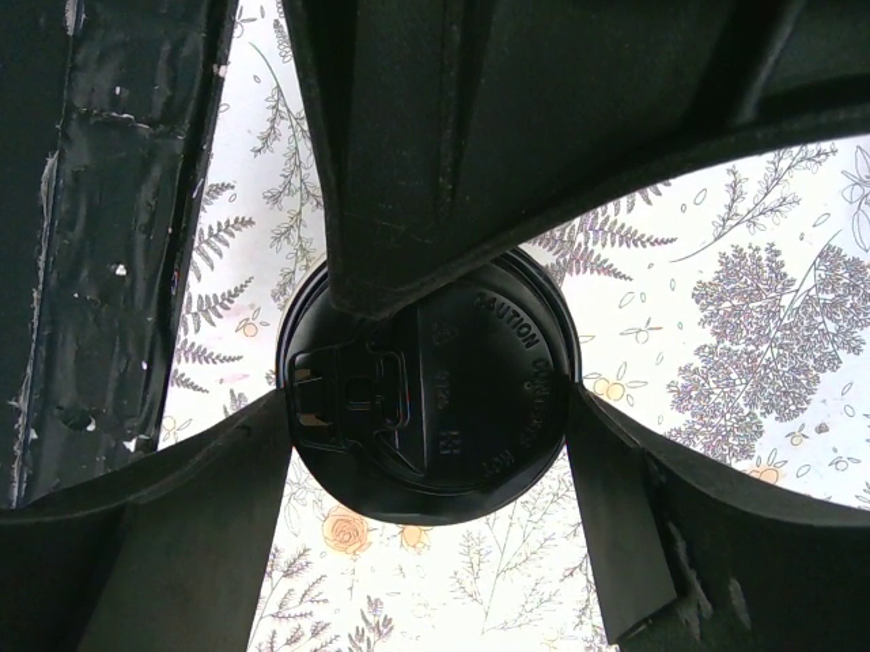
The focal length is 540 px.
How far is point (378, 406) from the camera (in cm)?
14.4
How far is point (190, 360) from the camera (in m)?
0.287
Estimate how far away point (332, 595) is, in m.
0.310
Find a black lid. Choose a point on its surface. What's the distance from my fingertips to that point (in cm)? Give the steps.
Where the fingertips would meet: at (430, 400), depth ≈ 14.9 cm
Black lid: at (430, 408), depth ≈ 14.4 cm
Forward = object depth − fingertip depth = 14.4 − 14.9 = -0.5 cm
Right of the fingertips ≈ 0.0 cm
Down from the fingertips ≈ 0.1 cm
Straight-line distance = √(forward² + right² + down²) = √((-0.5)² + 0.0² + 0.1²) = 0.5 cm
